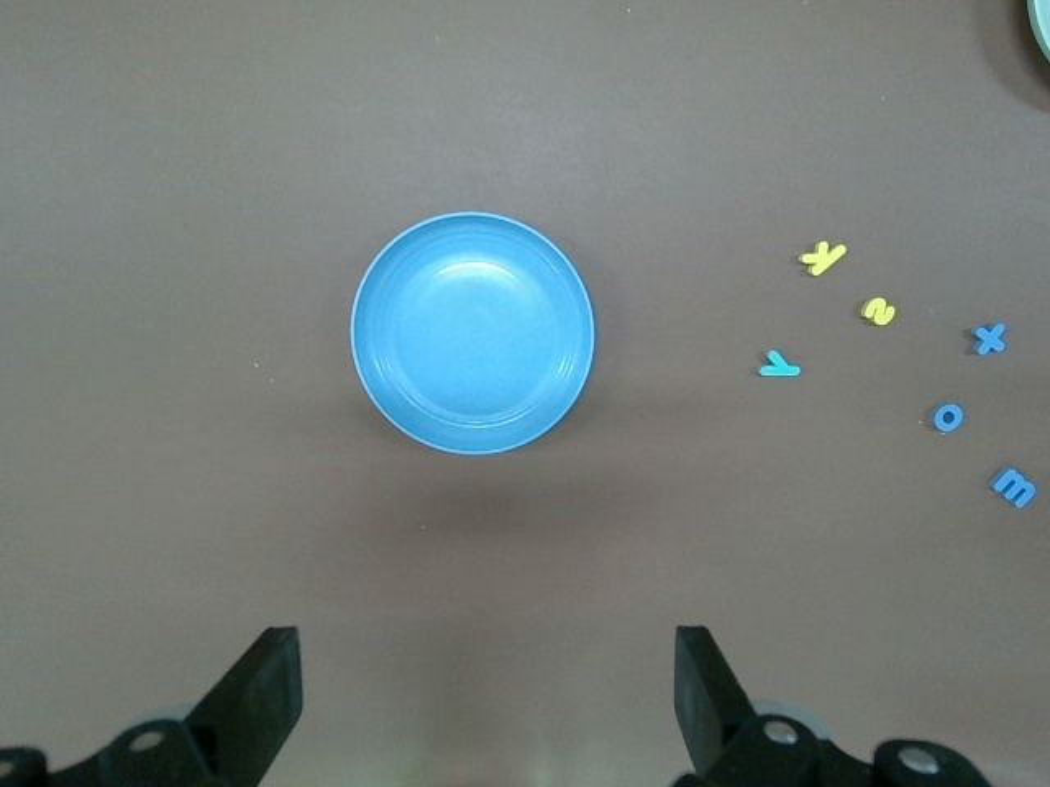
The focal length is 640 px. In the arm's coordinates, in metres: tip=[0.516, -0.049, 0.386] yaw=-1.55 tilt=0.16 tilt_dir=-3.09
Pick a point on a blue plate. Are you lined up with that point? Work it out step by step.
Blue plate: pixel (471, 320)
Going straight down, the gripper lands at: (515, 362)
Error right in the picture ≈ -0.036 m
Error up in the picture ≈ 0.036 m
Picture right, in the arm's axes = (cos(yaw), sin(yaw)) = (cos(-1.55), sin(-1.55)) = (0.021, -1.000)
Picture up, in the arm's axes = (-sin(yaw), cos(yaw)) = (1.000, 0.021)
Move = error right × picture right + error up × picture up = -0.036 × (0.021, -1.000) + 0.036 × (1.000, 0.021) = (0.035, 0.037) m
New position = tip + move = (0.516, -0.049) + (0.035, 0.037) = (0.551, -0.012) m
Distance to move = √(0.035² + 0.037²) = 0.051 m
Lined up (within 0.02 m)? 0.051 ≥ 0.02, so no
